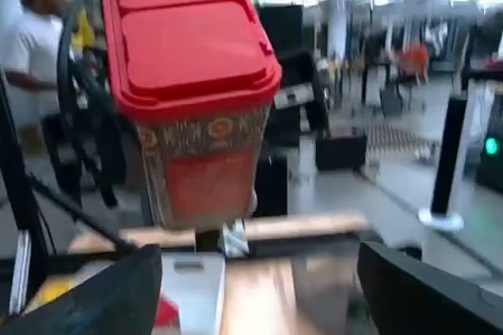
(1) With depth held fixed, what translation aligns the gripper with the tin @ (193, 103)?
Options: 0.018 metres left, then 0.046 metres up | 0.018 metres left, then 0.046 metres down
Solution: 0.018 metres left, then 0.046 metres up
